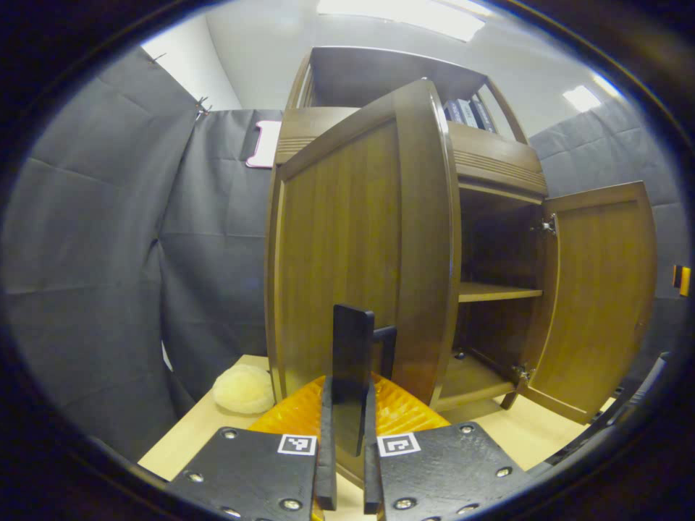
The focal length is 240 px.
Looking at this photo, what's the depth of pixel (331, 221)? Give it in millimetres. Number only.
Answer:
136
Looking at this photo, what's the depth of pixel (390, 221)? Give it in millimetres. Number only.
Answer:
109
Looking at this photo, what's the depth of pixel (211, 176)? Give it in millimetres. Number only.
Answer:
374
